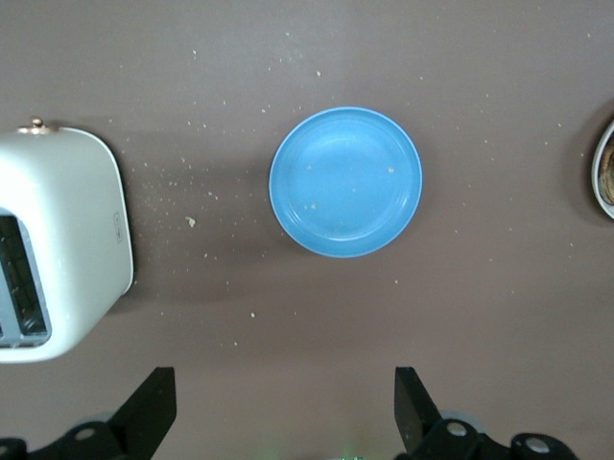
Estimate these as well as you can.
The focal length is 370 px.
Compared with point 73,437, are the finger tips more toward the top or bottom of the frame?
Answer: Top.
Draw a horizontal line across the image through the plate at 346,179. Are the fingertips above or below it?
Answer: Below.
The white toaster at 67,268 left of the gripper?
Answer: Yes.
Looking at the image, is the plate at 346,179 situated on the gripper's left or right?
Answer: Right.
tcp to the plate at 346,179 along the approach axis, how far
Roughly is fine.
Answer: Roughly 34cm.
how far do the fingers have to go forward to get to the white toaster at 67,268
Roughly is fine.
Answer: Roughly 19cm.
